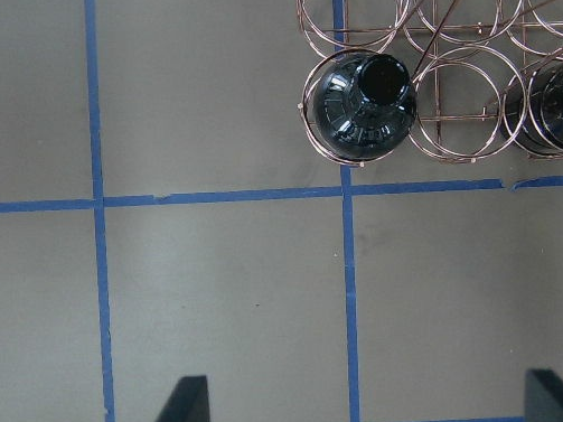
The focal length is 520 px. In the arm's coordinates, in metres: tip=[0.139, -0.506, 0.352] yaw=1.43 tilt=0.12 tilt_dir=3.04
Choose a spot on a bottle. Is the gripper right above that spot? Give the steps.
Bottle: pixel (365, 97)
Where the gripper would land: (340, 261)
Error right in the picture ≈ 0.009 m
Error up in the picture ≈ 0.108 m
Picture right, in the arm's axes = (cos(yaw), sin(yaw)) = (cos(1.43), sin(1.43)) = (0.140, 0.990)
Picture up, in the arm's axes = (-sin(yaw), cos(yaw)) = (-0.990, 0.140)
Move = error right * picture right + error up * picture up = 0.009 * (0.140, 0.990) + 0.108 * (-0.990, 0.140) = (-0.106, 0.024) m
Target = tip + move = (0.139, -0.506) + (-0.106, 0.024) = (0.033, -0.482) m
Length of the move = sqrt((-0.106)^2 + 0.024^2) = 0.109 m
Lined up (within 0.02 m)? 0.109 >= 0.02, so no
